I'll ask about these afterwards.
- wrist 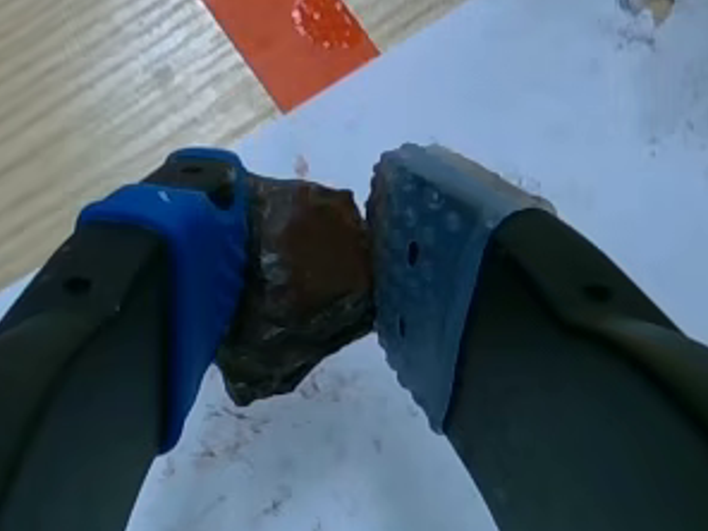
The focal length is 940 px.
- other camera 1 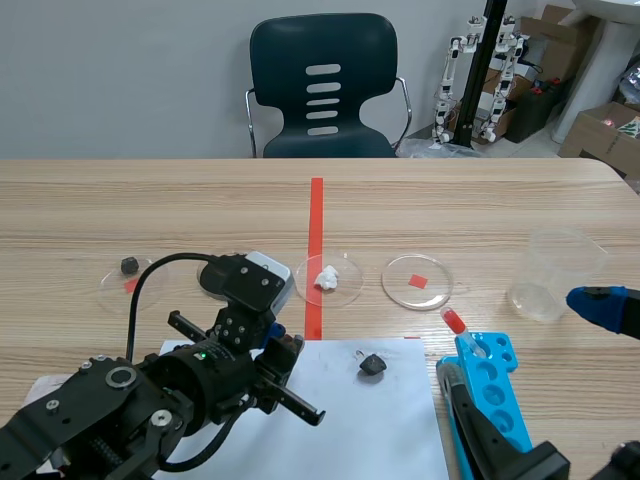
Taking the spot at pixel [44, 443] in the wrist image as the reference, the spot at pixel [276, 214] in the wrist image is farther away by 2.4 inches.
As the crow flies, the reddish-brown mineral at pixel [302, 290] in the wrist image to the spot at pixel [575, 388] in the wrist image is 2.0 inches.
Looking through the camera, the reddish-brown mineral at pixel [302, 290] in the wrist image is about 5.5 inches away.
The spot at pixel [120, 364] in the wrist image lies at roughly 4.0 inches from the camera.
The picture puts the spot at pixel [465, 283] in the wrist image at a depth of 4.6 inches.
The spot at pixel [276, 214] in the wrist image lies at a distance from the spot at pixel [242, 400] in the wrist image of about 1.3 inches.
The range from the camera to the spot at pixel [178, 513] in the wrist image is 5.6 inches.
